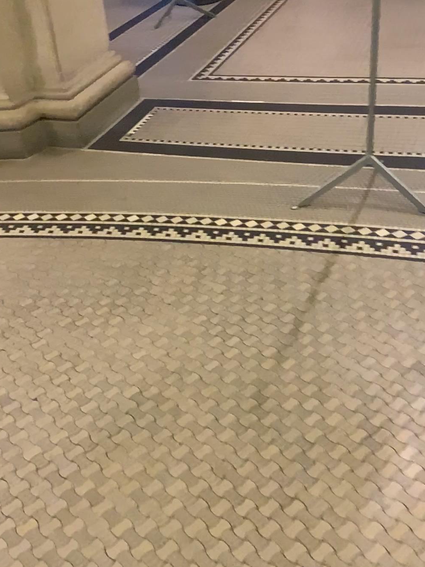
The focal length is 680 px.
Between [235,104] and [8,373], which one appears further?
[235,104]

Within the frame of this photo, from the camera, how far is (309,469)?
1.63 metres

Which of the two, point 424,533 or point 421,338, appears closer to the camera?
point 424,533

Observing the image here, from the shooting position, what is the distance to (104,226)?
2.74m

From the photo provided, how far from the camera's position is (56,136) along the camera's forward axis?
343cm

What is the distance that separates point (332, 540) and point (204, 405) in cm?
52

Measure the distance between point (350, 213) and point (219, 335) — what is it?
34.6 inches

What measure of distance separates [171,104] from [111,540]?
282cm

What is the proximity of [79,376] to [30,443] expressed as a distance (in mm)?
267

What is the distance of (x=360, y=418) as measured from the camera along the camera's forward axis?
1753mm

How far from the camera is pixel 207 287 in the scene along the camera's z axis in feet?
7.61

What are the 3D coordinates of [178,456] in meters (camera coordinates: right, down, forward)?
(-0.09, 0.43, 1.69)

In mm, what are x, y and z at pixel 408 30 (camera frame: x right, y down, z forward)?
(1314, -1689, 4584)

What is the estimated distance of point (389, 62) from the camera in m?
4.13

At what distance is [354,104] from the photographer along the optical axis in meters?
3.67

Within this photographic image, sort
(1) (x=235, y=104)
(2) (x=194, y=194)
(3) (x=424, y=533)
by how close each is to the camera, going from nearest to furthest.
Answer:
1. (3) (x=424, y=533)
2. (2) (x=194, y=194)
3. (1) (x=235, y=104)

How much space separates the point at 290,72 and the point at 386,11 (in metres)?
1.40

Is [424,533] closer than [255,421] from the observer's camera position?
Yes

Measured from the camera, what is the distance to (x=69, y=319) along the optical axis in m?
2.23

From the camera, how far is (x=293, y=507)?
60.6 inches

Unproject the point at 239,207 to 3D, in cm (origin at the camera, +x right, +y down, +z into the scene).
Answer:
(11, -31, 278)

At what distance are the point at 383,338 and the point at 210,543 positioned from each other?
84 centimetres

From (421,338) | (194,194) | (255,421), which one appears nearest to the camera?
(255,421)
